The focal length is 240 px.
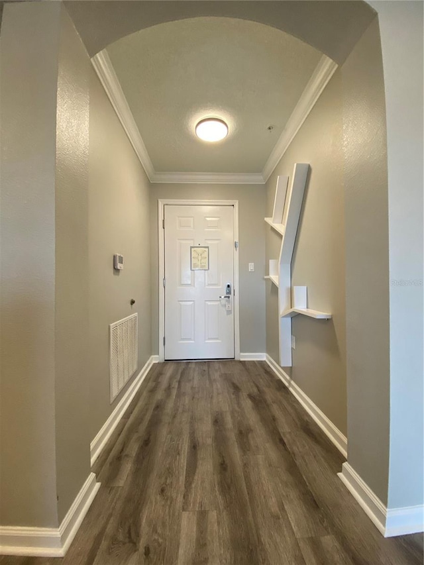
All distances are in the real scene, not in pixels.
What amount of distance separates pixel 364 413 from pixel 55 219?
1.48m

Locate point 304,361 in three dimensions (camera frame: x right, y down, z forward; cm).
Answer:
(73, 63, 189)

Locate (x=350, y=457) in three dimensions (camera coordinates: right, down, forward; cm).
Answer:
(67, 84, 114)

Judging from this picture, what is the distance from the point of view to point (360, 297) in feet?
3.46

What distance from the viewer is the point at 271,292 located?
2.77m

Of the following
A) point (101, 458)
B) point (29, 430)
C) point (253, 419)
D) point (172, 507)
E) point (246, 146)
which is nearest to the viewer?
point (29, 430)

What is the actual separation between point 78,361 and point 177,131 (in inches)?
80.1

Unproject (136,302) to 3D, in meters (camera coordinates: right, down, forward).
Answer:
(-0.73, 0.19, 2.29)

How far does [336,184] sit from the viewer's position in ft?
4.68

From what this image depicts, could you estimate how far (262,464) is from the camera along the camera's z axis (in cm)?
128

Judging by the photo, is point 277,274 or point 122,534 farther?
point 277,274

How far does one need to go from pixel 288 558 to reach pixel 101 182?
1.97 m

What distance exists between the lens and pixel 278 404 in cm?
193

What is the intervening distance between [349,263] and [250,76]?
1.38 metres

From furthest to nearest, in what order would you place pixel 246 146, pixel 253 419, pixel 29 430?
1. pixel 246 146
2. pixel 253 419
3. pixel 29 430

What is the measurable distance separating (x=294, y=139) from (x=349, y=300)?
5.35 ft

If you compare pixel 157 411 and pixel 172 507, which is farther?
pixel 157 411

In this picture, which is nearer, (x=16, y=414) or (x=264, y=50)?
(x=16, y=414)

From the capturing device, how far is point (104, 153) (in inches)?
60.7

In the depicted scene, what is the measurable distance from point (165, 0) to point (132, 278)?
175 centimetres

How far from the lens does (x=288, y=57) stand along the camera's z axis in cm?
142

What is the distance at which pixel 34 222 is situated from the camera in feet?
2.80

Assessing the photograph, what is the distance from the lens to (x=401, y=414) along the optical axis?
903 millimetres
